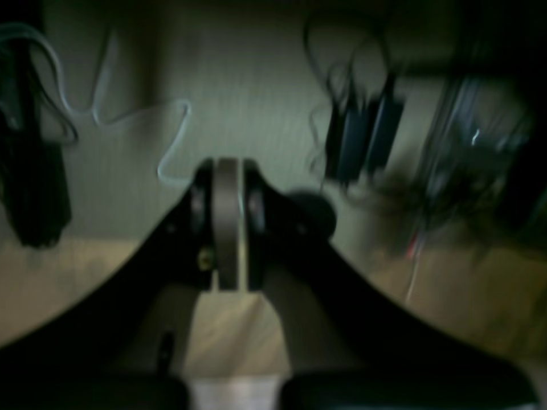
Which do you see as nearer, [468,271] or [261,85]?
[261,85]

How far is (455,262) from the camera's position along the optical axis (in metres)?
0.43

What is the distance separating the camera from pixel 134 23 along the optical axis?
23.9 cm

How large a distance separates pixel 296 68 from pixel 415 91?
0.12m

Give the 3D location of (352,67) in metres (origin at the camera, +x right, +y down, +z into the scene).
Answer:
(0.071, -0.127, 0.298)

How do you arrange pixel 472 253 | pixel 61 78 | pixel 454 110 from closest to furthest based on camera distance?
pixel 61 78
pixel 454 110
pixel 472 253

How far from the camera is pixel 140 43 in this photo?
0.806ft

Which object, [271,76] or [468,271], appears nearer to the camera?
[271,76]

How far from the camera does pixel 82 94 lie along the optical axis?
249mm

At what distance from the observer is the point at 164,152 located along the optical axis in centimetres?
28.6

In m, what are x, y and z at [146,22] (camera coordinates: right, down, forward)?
(-0.103, -0.147, 0.241)

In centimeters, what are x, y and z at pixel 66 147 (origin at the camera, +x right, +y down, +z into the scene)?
(-18.6, -5.2, 26.2)

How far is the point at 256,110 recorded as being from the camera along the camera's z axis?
29.2 centimetres

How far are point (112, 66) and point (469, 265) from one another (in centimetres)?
47.9

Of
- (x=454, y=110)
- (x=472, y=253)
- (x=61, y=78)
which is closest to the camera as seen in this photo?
(x=61, y=78)

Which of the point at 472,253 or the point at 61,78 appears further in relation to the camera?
the point at 472,253

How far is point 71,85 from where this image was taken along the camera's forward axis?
24.4cm

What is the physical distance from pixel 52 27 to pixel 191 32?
0.11 meters

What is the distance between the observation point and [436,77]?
32.3cm

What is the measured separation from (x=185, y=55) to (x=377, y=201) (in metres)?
0.25

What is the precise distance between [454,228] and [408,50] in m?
0.22

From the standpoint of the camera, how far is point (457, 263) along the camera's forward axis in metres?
0.43

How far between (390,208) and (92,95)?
325 millimetres
